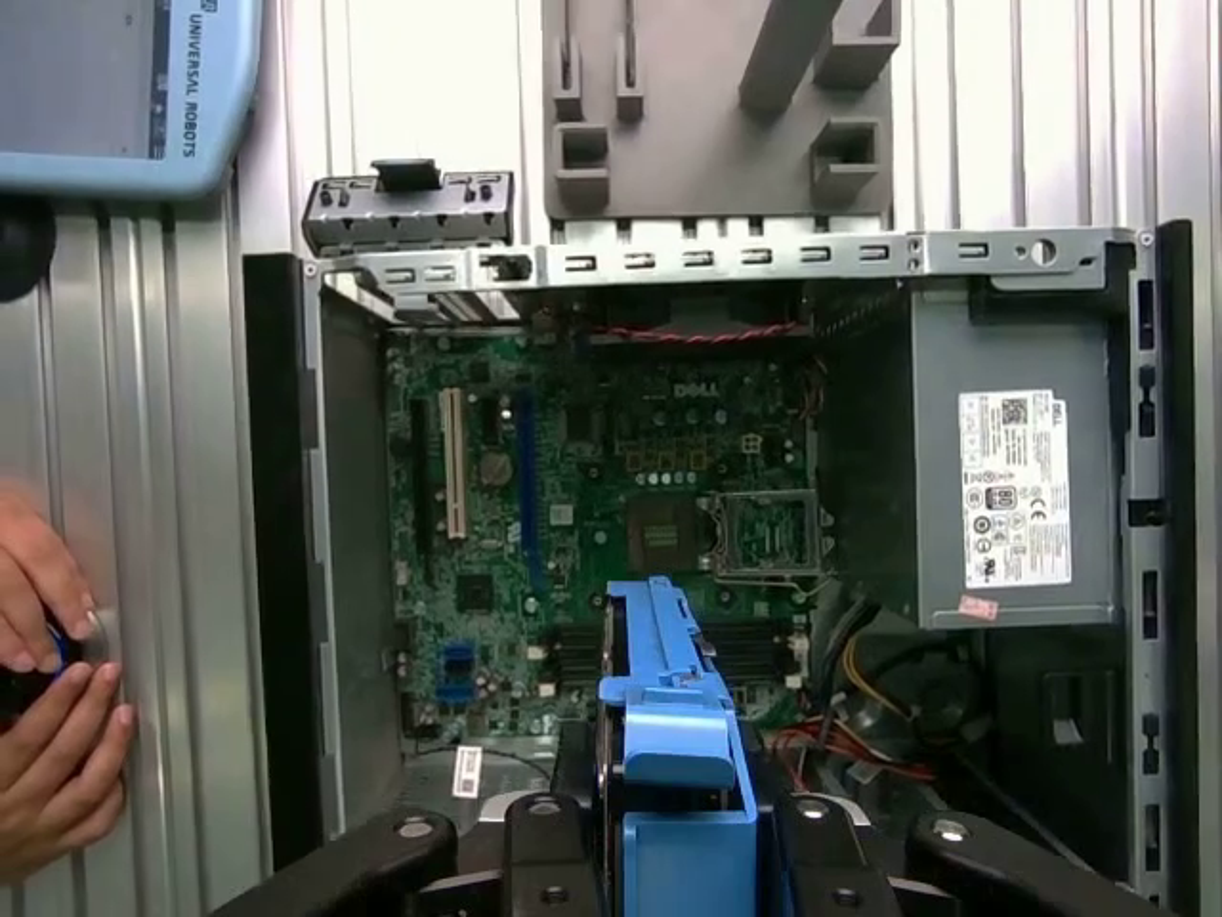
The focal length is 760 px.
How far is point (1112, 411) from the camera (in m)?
0.294
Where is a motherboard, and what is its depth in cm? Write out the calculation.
Position in the image: (562, 467)
Endpoints: (394, 537), (820, 525)
Size in the image = sqrt((820 - 394)**2 + (537 - 525)**2) = 426 px
Actual size ~ 24.3 cm
Depth = focal length * actual size / size in the image = 760 * 24.3 / 426 = 43.4 cm
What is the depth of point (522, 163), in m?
0.449
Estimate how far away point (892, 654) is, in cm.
44.8
